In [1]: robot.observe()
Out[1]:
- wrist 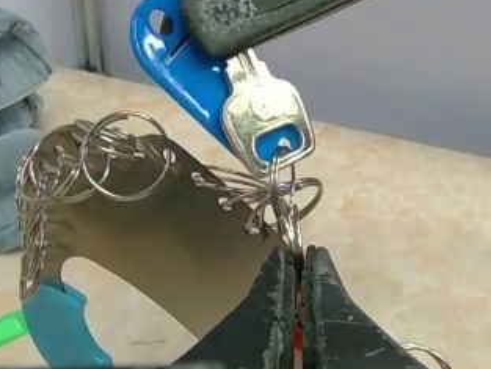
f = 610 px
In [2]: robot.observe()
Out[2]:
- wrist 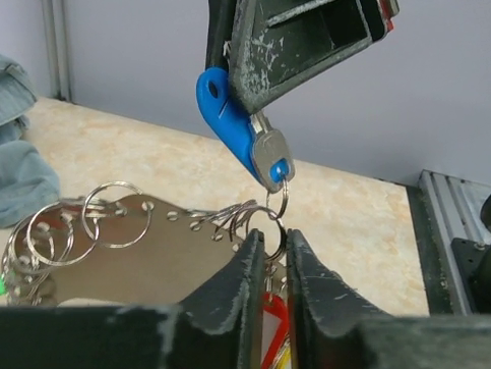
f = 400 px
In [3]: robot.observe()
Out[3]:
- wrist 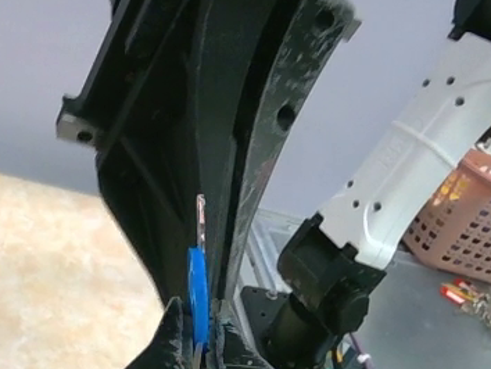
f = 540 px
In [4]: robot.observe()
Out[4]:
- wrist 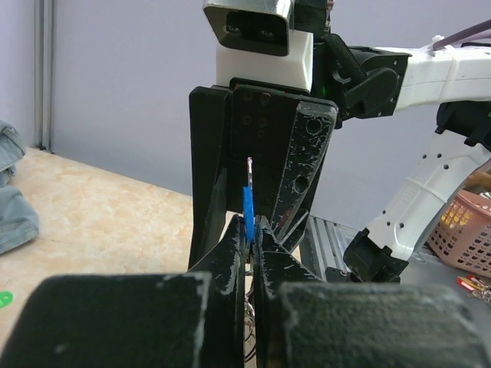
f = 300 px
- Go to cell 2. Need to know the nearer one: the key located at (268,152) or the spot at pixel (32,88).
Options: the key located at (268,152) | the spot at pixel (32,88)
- the key located at (268,152)
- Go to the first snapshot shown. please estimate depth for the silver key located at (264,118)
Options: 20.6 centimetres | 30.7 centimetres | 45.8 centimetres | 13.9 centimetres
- 13.9 centimetres
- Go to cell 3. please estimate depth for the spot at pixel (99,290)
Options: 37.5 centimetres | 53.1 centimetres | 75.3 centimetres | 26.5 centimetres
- 53.1 centimetres
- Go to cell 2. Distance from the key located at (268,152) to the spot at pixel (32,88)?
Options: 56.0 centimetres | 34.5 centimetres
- 56.0 centimetres
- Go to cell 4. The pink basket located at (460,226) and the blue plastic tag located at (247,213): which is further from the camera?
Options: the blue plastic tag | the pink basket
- the pink basket
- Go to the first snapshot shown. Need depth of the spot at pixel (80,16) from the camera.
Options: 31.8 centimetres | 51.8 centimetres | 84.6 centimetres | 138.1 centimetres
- 84.6 centimetres
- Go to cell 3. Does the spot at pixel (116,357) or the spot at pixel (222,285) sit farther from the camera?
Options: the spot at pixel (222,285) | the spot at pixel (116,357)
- the spot at pixel (116,357)
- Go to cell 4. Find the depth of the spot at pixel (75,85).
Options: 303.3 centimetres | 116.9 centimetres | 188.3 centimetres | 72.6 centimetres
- 72.6 centimetres
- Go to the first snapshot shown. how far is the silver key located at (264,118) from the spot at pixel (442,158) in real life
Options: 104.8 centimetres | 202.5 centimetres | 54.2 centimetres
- 54.2 centimetres
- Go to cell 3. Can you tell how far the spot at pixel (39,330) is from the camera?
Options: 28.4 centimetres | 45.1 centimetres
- 45.1 centimetres
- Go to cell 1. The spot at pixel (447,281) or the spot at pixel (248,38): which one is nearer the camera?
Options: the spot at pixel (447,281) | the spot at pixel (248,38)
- the spot at pixel (248,38)
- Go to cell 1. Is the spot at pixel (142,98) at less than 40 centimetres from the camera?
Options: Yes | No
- No
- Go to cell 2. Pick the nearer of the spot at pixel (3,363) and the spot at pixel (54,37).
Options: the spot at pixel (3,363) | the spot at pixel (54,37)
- the spot at pixel (3,363)
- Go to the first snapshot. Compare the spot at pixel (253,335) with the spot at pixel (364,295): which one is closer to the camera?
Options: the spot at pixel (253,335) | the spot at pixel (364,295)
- the spot at pixel (253,335)
